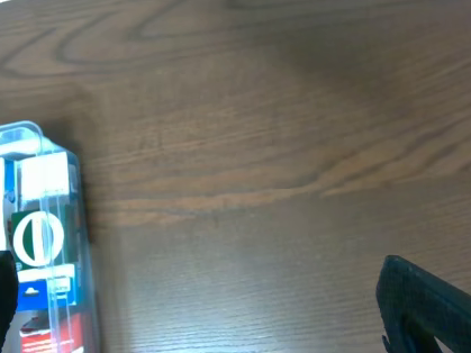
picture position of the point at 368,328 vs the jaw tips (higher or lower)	lower
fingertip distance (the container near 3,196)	37 cm
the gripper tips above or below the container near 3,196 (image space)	below
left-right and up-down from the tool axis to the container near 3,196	21 cm to the left, 14 cm down
